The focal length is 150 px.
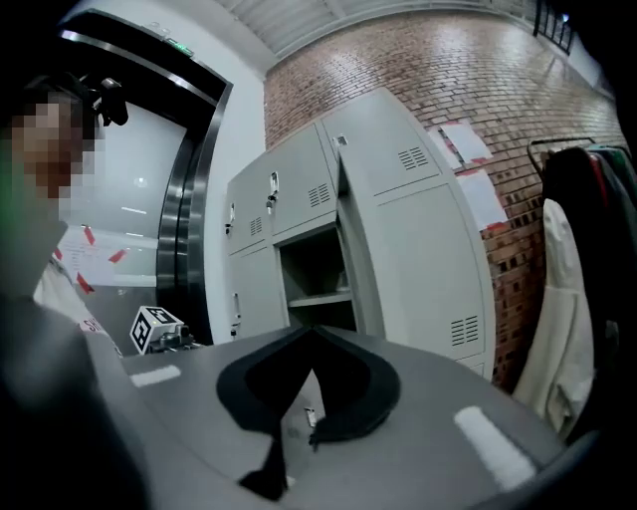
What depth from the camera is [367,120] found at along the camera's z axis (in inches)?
15.94

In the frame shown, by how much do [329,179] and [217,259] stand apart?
24.46 inches

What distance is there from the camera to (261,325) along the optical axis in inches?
20.24

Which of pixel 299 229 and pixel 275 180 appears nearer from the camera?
pixel 299 229

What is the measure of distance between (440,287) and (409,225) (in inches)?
6.43

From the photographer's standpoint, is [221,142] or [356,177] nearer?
[356,177]

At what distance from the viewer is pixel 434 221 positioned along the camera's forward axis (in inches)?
11.97

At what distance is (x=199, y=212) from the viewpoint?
598 millimetres

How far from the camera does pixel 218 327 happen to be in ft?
1.83

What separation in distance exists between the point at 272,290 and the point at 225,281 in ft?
1.05

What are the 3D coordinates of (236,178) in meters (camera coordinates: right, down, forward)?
(-0.447, -0.407, 0.718)

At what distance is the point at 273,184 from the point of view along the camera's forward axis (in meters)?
0.56

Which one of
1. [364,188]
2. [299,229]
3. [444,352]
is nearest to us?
[364,188]

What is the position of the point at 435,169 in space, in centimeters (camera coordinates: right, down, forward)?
(30.9, -21.8, 30.6)

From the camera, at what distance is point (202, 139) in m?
0.68

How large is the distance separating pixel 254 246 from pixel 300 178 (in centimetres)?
31.4

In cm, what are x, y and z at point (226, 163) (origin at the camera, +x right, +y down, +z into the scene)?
(-59.8, -58.3, 81.1)

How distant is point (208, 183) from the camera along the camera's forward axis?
677mm

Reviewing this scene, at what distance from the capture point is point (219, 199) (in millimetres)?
725

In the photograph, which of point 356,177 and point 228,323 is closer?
point 356,177

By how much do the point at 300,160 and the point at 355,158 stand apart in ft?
1.43

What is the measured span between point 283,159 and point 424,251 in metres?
0.60

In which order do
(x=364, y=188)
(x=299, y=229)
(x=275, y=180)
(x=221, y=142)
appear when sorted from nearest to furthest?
(x=364, y=188), (x=299, y=229), (x=275, y=180), (x=221, y=142)
